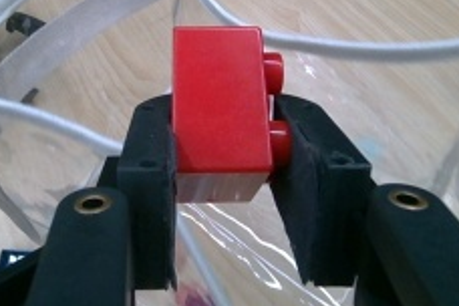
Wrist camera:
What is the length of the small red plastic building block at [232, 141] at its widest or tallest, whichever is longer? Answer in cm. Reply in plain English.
4.3 centimeters or so.
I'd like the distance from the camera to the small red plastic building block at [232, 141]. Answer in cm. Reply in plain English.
About 9.4 centimeters from the camera.
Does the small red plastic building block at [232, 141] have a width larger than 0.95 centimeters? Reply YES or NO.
YES
